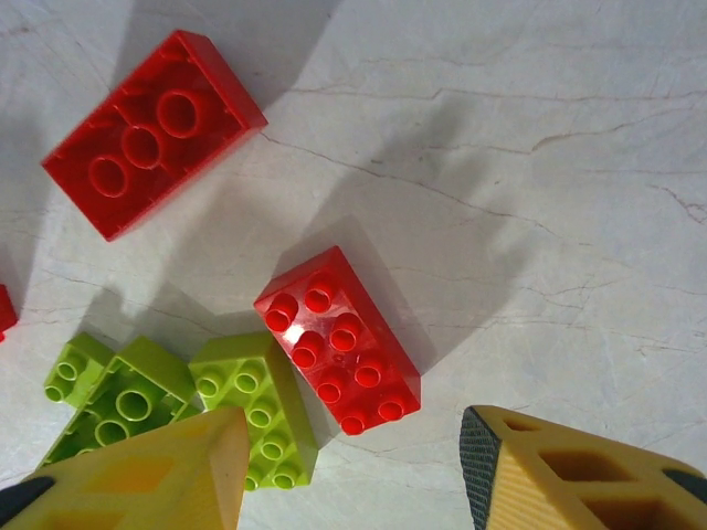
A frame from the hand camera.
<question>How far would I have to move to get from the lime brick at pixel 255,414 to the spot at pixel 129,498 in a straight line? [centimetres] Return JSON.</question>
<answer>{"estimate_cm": 11.1}</answer>
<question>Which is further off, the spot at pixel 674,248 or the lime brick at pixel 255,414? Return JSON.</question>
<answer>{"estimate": "lime brick at pixel 255,414"}</answer>
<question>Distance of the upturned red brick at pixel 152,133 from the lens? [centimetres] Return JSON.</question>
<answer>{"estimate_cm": 12.8}</answer>
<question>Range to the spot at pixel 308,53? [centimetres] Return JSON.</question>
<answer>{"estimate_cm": 13.4}</answer>
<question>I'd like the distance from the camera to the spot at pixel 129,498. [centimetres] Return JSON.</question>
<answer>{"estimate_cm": 5.8}</answer>
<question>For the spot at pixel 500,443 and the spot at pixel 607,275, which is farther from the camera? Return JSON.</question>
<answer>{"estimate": "spot at pixel 607,275"}</answer>
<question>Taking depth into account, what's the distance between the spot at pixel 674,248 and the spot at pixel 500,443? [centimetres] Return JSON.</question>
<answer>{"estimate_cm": 11.1}</answer>
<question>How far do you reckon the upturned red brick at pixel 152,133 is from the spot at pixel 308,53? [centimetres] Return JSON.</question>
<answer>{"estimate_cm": 5.3}</answer>
